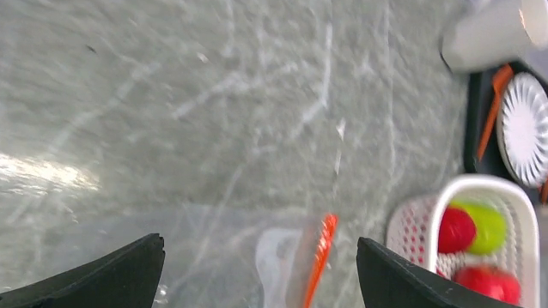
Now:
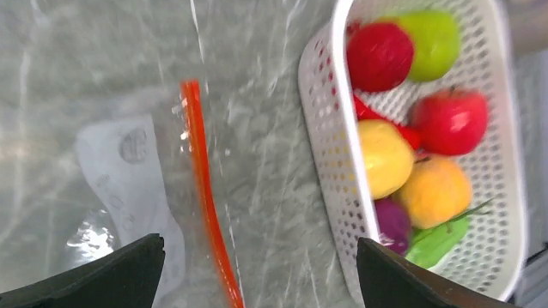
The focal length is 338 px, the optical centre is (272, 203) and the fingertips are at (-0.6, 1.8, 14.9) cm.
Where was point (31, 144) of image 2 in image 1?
[219, 224]
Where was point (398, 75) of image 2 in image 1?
[459, 246]
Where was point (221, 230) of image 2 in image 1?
out of view
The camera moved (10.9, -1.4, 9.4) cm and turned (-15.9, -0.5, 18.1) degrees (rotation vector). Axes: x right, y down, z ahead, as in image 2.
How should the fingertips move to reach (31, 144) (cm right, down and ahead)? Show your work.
In image 1: (219, 224)
Lens distortion: small
Without the rotation = (219, 224) rotated by (15.9, 0.5, -18.1) degrees = (216, 146)
Shift in x = 216 - 31 = 185 px
Pixels from centre = 216 - 272 = -56 px
Depth = (focal length × move right - pixels from centre × move ahead) / shift = (338 × 10.9 - (-56) × 9.4) / 185 = (3684.2 - (-526.4)) / 185 = 4210.6 / 185 = 22.8 cm
Right of the camera ≈ -16.6 cm
Down from the camera ≈ -4.1 cm
Offset = (right, down, depth) - fingertips = (-16.6, -4.1, 22.8) - (-0.6, 1.8, 14.9) = (-16.0, -5.9, 7.9) cm
Is that point where the fingertips would close? no
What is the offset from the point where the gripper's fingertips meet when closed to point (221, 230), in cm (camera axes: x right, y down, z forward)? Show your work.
In image 1: out of view, so can't triangulate
Depth ≈ 29.5 cm
Right of the camera = (x - centre x) × depth / focal length = (221 - 272) × 29.5 / 338 = -4.5 cm
Down from the camera = (y - centre y) × depth / focal length = (230 - 203) × 29.5 / 338 = 2.4 cm
Offset = (right, down, depth) - fingertips = (-4.5, 2.4, 29.5) - (-0.6, 1.8, 14.9) = (-3.9, 0.6, 14.6) cm
Is that point where the fingertips would close? no
